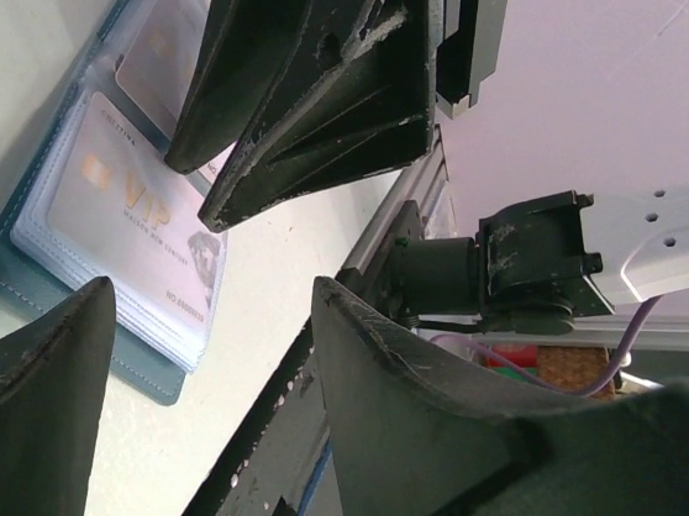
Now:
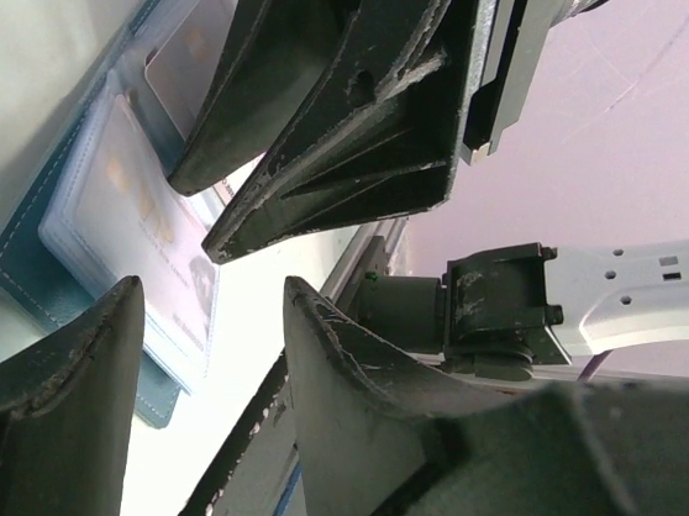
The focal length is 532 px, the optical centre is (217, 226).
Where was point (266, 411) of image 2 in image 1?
[290, 384]
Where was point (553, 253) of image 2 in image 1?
[589, 200]
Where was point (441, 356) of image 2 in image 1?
[478, 316]
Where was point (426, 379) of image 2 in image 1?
on the gripper
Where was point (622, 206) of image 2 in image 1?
[682, 140]
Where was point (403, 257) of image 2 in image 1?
[444, 219]
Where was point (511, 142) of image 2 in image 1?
[549, 85]
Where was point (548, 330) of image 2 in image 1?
[587, 279]
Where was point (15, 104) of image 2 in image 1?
out of view
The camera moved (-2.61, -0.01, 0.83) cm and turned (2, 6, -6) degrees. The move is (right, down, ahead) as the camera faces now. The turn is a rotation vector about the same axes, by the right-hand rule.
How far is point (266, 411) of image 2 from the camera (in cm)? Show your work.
In image 1: (290, 384)
Lens distortion: small
Corrected for the turn = (290, 384) rotated by (-2, -6, 6) degrees = (217, 407)
Parallax in x = 217 - 266 = -49 px
Pixels from centre = 217 - 217 = 0 px
Depth = (focal length * move right - pixels from centre * move ahead) / parallax = (532 * (-2.61) - 0 * 0.83) / (-49) = (-1388.52 - 0) / (-49) = -1388.52 / (-49) = 28.3 cm
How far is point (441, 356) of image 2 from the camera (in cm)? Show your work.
In image 1: (478, 316)
Lens distortion: small
Corrected for the turn = (478, 316) rotated by (-2, -6, 6) degrees = (403, 354)
Parallax in x = 403 - 441 = -38 px
Pixels from centre = 403 - 217 = 186 px
Depth = (focal length * move right - pixels from centre * move ahead) / parallax = (532 * (-2.61) - 186 * 0.83) / (-38) = (-1388.52 - 154.38) / (-38) = -1542.9 / (-38) = 40.6 cm
